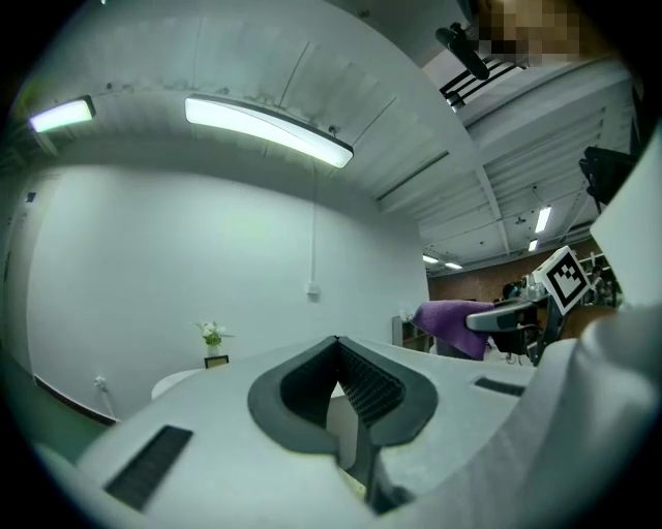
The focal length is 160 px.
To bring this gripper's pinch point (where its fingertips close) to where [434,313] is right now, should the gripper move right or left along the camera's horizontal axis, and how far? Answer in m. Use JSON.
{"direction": "right", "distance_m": 0.161}

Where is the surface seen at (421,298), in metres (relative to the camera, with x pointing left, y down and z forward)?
(-1.257, 0.498, 2.006)

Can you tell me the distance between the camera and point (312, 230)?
135.3 cm

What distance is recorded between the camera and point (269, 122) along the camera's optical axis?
28.14 inches

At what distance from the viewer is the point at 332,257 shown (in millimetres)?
1398

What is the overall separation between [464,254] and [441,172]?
12.230 ft

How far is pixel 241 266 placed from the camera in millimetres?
996

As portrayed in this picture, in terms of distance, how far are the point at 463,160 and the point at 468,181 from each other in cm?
58.1

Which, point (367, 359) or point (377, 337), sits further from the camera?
point (377, 337)

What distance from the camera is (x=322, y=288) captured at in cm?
128.2

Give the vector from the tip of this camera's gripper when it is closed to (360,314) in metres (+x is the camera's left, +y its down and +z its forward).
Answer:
(-0.257, 0.436, 1.311)

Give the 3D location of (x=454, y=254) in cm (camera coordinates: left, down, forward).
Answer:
(-354.7, -24.2, 386.4)

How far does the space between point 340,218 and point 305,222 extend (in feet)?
1.299

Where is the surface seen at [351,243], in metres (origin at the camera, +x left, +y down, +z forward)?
(-0.188, -0.198, 1.545)

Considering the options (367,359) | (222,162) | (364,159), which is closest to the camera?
(367,359)

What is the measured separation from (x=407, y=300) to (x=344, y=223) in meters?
1.215

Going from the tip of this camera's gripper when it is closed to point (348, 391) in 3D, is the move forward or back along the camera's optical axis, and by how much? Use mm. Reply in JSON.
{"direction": "back", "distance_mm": 21}

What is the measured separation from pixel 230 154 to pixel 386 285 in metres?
2.028

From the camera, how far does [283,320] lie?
106.8cm

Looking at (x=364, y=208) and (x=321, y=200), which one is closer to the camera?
(x=321, y=200)

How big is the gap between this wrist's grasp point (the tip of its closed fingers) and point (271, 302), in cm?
106.7

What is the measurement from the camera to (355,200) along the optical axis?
1.721 m

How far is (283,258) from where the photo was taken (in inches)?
46.04

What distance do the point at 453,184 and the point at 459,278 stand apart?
418.0 cm

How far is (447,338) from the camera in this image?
0.203 meters

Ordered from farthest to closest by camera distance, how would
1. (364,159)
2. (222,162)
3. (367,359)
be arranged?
(364,159)
(222,162)
(367,359)
